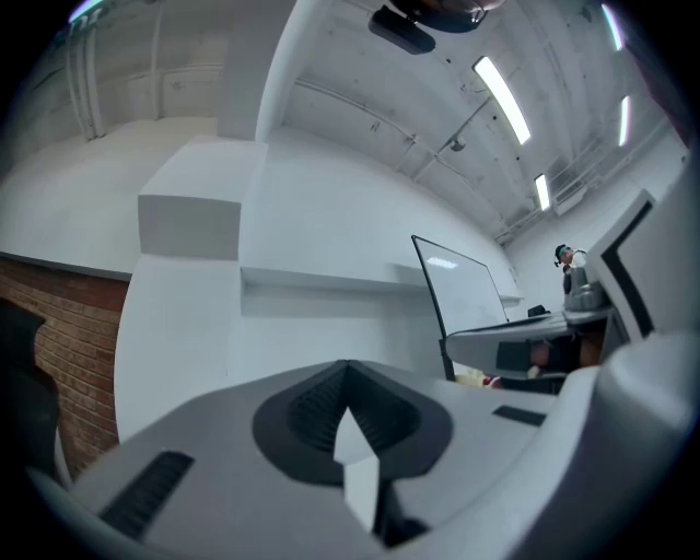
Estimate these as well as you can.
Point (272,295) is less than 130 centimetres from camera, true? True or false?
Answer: true
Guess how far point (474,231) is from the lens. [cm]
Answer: 247.3
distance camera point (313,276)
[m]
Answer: 0.679
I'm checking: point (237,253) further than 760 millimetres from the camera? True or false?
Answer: false
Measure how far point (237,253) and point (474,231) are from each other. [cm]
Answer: 335.6
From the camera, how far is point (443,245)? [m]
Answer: 1.437
